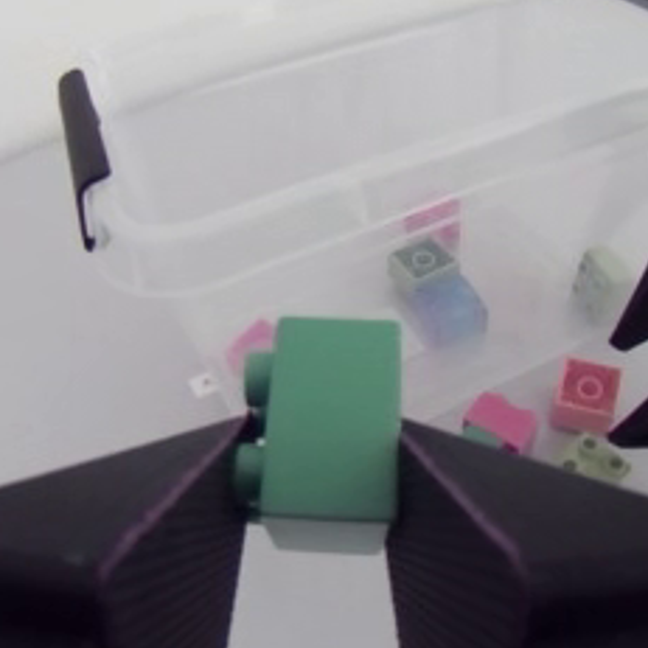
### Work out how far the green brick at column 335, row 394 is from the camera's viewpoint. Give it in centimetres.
9.3 cm

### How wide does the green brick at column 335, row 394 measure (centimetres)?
2.0 cm

